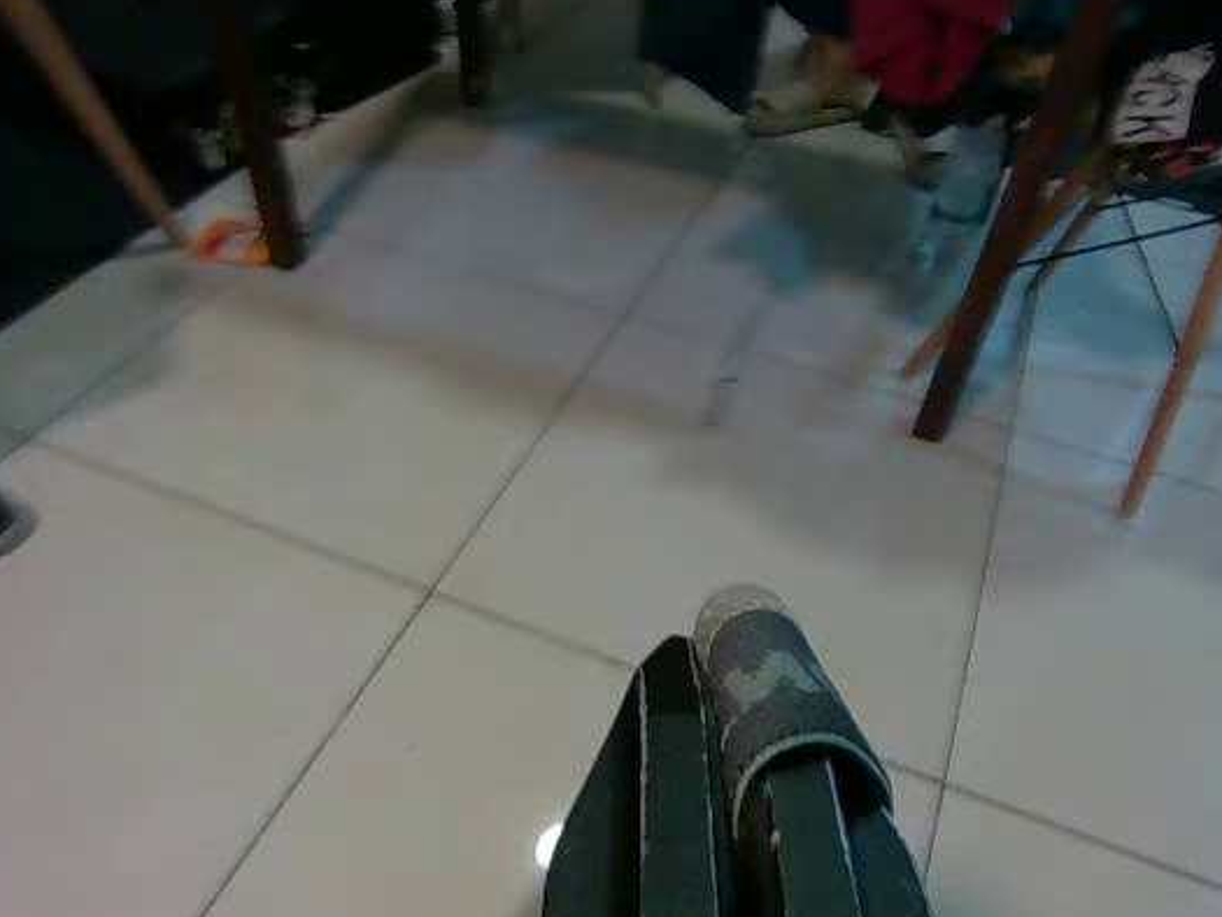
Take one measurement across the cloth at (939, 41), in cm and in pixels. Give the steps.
Physical size: about 11.6 cm
Endpoints: (855, 41), (990, 41)
Apparent size = 990 - 855 = 135 px
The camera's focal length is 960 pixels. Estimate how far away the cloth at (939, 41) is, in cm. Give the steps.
Depth = focal length * physical size / apparent size = 960 * 11.6 / 135 = 82.5 cm
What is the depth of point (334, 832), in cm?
85.7
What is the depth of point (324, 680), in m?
0.953
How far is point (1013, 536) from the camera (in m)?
1.139
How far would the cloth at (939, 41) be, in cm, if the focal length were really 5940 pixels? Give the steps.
Depth = focal length * physical size / apparent size = 5940 * 11.6 / 135 = 510.4 cm
